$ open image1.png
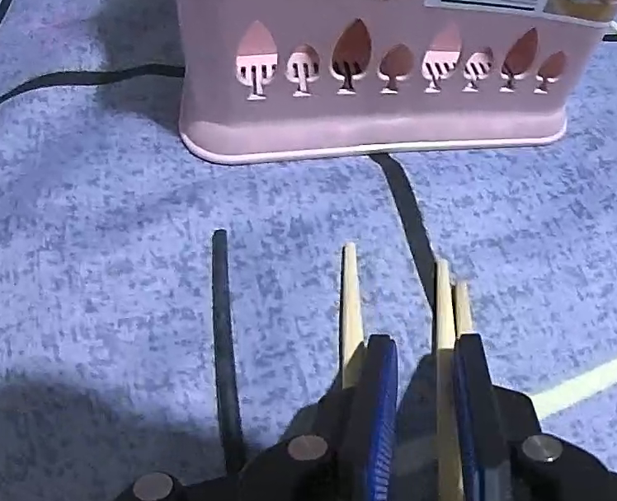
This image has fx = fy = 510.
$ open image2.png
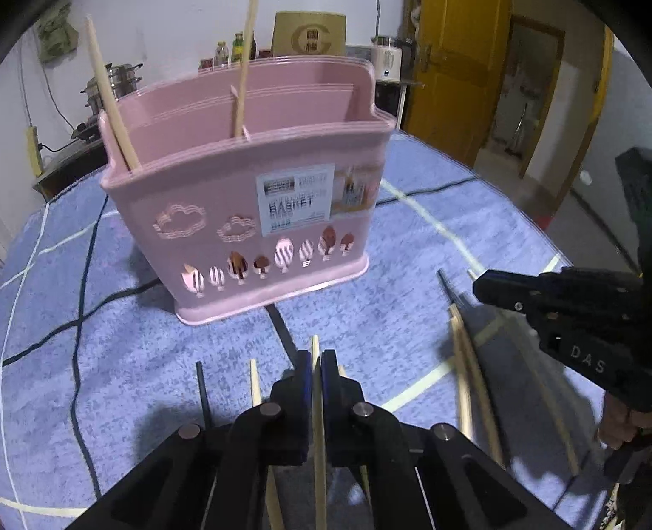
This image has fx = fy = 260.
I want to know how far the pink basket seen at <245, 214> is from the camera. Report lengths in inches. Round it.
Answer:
Maybe 5 inches.
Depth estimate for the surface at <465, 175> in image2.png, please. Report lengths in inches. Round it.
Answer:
13 inches from the camera.
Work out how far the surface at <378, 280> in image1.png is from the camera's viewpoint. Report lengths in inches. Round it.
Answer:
About 6 inches.
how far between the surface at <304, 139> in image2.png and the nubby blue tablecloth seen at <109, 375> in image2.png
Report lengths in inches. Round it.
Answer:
Best guess: 7 inches.
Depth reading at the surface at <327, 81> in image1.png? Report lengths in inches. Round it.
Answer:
Approximately 6 inches.
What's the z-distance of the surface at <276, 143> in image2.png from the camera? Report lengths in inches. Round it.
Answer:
About 4 inches.
